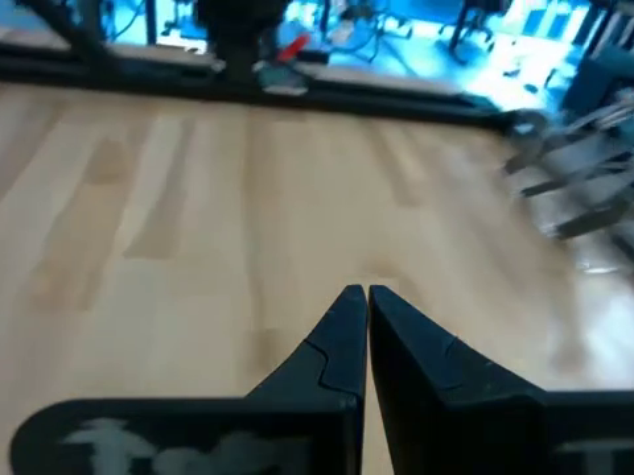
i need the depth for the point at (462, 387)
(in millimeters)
60 mm

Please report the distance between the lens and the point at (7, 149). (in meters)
0.378 m

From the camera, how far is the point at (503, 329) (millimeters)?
302 mm

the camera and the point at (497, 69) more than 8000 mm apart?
no

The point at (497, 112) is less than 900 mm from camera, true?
yes

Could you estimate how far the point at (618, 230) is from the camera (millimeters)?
382 mm

